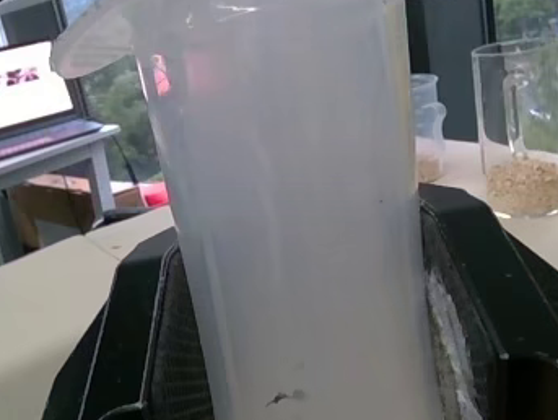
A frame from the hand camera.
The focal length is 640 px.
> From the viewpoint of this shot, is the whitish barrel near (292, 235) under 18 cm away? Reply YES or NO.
YES
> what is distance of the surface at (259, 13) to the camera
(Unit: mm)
around 70 mm
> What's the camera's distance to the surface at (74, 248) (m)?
around 0.583 m
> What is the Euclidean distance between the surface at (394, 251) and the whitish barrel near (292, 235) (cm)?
around 1.3 cm
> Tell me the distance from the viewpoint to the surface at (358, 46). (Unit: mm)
around 73 mm
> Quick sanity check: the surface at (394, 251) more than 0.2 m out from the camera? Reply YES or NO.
NO
